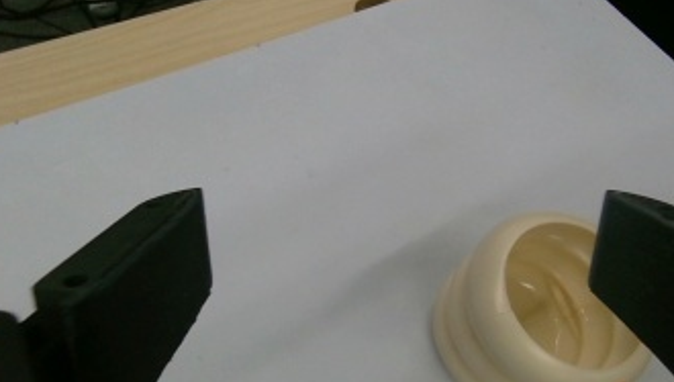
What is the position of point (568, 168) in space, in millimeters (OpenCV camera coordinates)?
(205, -20, 377)

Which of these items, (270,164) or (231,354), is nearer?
(231,354)

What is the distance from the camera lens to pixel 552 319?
299 millimetres

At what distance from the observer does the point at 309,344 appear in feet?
0.95

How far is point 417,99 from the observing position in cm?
39.9

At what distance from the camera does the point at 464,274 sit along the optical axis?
249mm

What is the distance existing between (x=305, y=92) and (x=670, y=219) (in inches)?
13.32

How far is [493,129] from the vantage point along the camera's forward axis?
15.34 inches

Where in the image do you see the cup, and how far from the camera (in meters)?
(542, 307), 0.305 meters

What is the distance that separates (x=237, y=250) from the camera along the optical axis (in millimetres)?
317

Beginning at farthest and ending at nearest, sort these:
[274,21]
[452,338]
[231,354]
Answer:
[274,21] → [231,354] → [452,338]

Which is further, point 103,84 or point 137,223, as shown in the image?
point 103,84

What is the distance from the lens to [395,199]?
0.35m

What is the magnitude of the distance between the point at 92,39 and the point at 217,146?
177 mm

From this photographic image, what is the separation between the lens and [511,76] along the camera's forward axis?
0.42 metres

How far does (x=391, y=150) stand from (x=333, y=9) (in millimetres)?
195

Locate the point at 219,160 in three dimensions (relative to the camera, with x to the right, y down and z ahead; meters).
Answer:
(-0.090, -0.023, 0.351)

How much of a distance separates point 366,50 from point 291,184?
16.1cm
